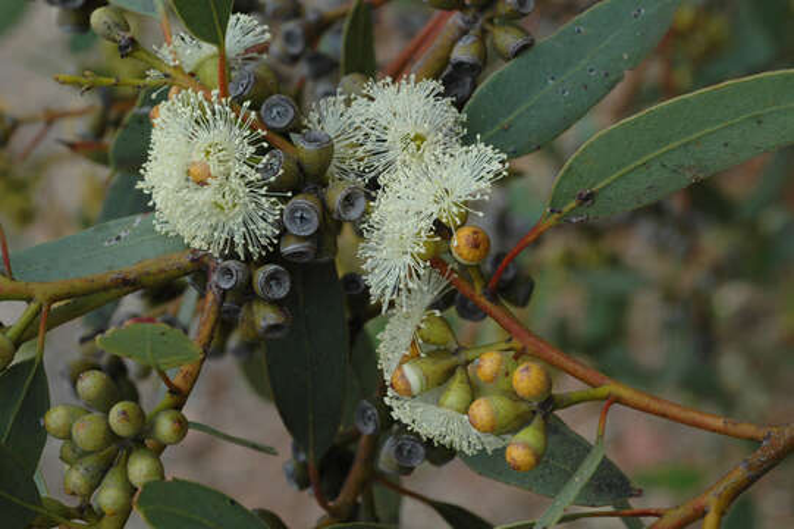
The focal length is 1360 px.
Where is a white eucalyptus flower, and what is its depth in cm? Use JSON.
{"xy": [427, 400], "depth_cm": 19.2}
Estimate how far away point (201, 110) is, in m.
0.197
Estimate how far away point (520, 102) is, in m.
0.218
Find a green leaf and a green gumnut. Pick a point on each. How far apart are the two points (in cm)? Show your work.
Green leaf: at (311, 359), depth: about 22.0 cm
Green gumnut: at (88, 472), depth: about 18.6 cm
Gap across the image: about 3.1 cm
Depth gap = 22.0 - 18.6 = 3.4 cm
Distance = sqrt(gap across the image^2 + depth gap^2) = sqrt(3.1^2 + 3.4^2) = 4.6 cm
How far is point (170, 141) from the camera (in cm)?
19.5
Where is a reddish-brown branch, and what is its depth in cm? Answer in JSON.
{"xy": [598, 376], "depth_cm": 19.0}
